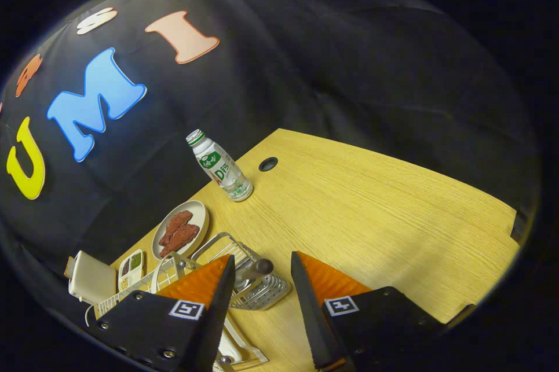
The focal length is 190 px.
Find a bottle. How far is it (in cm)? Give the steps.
Location: (220, 165)
Opposite edges: (207, 175), (230, 156)
Size in the image = √((230 - 207)² + (175 - 156)²) = 30 px
True size ≈ 5.8 cm
Distance = focal length · true size / size in the image = 190 · 5.8 / 30 = 36.7 cm
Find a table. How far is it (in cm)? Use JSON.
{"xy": [377, 220], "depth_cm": 20.5}
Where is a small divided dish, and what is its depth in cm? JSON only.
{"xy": [131, 268], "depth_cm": 39.6}
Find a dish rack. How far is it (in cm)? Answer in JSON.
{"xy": [163, 280], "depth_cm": 31.2}
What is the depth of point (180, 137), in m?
0.520
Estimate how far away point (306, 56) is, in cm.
49.1
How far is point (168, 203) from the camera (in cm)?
56.8
